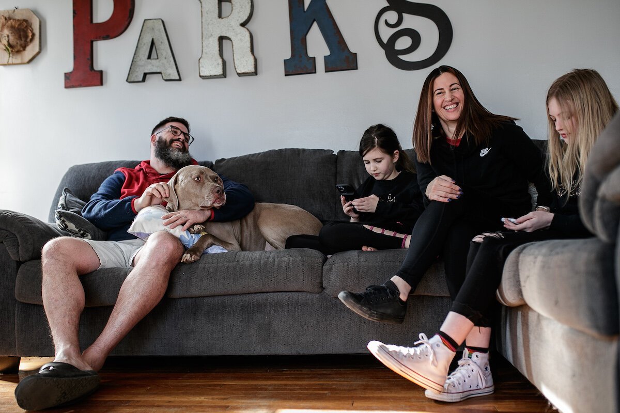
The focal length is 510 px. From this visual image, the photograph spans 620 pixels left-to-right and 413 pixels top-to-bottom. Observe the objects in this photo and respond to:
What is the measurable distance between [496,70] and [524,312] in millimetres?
1910

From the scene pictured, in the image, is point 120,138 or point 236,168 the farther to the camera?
point 120,138

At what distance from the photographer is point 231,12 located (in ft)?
10.5

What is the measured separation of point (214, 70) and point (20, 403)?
2231 mm

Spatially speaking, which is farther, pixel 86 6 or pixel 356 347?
pixel 86 6

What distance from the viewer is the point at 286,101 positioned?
125 inches

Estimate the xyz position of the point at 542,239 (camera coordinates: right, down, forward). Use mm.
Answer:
(719, 101, 1582)

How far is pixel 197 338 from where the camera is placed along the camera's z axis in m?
2.00

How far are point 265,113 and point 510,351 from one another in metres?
2.11

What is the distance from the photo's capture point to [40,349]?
82.0 inches

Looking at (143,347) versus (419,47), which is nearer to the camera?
(143,347)

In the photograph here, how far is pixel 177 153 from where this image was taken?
9.10 feet

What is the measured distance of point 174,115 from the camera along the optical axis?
3.30 meters

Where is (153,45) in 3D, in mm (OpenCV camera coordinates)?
(-1013, -1039, 3309)

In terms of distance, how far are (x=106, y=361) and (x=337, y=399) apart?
1.27m

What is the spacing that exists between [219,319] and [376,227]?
2.42ft

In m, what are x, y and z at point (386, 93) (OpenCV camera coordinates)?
(0.46, -0.68, 3.07)

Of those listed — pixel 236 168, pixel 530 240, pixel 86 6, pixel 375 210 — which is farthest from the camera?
pixel 86 6

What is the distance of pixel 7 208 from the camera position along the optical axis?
354 centimetres

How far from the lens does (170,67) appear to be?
3256mm

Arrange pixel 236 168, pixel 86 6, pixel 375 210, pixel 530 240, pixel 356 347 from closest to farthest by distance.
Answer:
1. pixel 530 240
2. pixel 356 347
3. pixel 375 210
4. pixel 236 168
5. pixel 86 6

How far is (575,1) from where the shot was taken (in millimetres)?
2908

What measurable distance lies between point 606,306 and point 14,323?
2.13m
